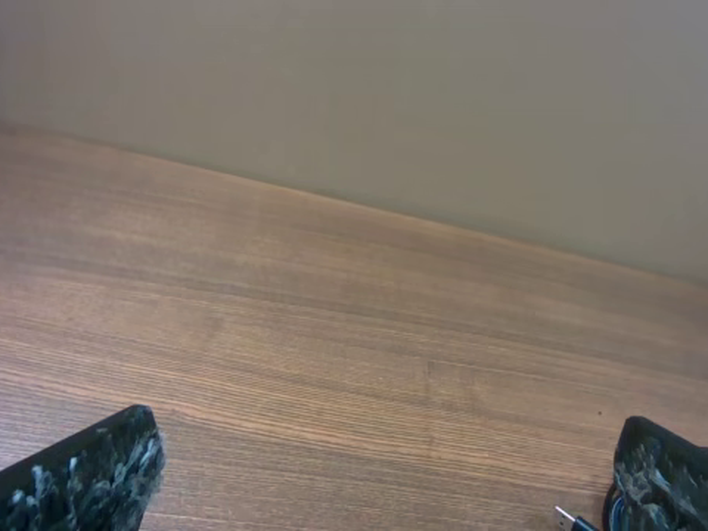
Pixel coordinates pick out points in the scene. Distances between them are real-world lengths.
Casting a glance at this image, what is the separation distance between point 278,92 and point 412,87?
0.158 meters

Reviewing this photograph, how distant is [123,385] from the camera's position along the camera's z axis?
30.6 cm

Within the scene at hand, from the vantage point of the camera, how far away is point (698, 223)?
611mm

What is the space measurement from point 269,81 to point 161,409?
1.322 feet

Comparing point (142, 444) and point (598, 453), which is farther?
point (598, 453)

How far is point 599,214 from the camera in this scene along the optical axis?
0.617 m

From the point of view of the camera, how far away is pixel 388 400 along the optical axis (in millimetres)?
338

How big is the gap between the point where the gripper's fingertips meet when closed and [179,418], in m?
0.235

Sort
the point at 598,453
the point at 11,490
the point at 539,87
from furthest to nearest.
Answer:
the point at 539,87, the point at 598,453, the point at 11,490

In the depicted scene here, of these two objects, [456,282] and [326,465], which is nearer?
[326,465]

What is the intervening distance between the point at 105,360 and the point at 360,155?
0.383 m

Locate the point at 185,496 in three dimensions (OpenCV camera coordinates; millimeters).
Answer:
(-87, 120, 254)

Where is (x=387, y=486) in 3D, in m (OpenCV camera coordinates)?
(0.020, 0.130, 0.280)

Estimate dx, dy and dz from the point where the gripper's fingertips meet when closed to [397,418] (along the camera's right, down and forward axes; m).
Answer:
(0.023, 0.071, 0.231)

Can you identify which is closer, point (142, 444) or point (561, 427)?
point (142, 444)

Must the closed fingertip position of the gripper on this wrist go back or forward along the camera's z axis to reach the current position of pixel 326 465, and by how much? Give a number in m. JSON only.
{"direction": "forward", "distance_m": 0.190}

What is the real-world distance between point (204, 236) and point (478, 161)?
0.340m

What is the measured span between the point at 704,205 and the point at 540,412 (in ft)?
1.469

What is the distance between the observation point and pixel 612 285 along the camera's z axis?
57.6 centimetres

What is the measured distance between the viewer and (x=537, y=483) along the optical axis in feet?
0.984

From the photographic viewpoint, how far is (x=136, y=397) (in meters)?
0.302

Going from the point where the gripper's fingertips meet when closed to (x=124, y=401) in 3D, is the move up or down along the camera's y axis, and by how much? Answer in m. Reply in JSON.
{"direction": "down", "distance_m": 0.048}

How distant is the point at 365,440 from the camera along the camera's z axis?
0.305 metres

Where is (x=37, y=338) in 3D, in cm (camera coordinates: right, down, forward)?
(-20.4, 4.7, 32.6)

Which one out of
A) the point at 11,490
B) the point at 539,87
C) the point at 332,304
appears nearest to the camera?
the point at 11,490

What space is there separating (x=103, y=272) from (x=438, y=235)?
36.3 cm

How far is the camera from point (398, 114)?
1.878 ft
